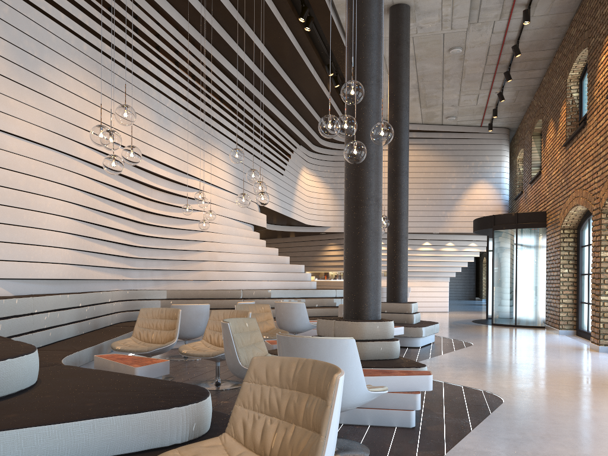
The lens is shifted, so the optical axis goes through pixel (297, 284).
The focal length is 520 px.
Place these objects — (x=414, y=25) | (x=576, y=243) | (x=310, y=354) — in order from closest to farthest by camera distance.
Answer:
(x=310, y=354) < (x=414, y=25) < (x=576, y=243)

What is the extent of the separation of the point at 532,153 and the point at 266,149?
24.5 feet

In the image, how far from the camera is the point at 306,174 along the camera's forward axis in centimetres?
1656

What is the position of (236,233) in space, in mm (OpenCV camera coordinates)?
(-1250, -1040, 10674)

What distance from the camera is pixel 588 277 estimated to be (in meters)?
10.2

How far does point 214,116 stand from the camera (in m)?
9.83

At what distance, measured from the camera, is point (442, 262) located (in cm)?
1849

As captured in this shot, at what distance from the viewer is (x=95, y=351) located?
5717 mm

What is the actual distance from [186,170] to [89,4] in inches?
112

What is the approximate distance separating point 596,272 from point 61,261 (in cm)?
786

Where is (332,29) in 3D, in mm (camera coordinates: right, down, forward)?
(662, -4932, 10115)

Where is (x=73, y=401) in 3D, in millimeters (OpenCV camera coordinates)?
(-968, 504, 2256)

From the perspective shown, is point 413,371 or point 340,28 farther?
point 340,28

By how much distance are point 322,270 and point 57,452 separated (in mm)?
16953

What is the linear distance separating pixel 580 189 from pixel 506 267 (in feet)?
12.2

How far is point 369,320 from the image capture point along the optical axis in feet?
16.3

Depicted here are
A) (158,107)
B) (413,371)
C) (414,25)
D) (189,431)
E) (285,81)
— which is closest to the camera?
(189,431)

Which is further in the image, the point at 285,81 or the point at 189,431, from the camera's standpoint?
the point at 285,81

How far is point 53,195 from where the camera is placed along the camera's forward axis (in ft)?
19.0

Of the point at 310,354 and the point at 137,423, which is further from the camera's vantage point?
the point at 310,354

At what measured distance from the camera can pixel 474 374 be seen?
6142 mm

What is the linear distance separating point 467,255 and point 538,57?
783 centimetres

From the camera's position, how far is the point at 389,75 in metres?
9.40
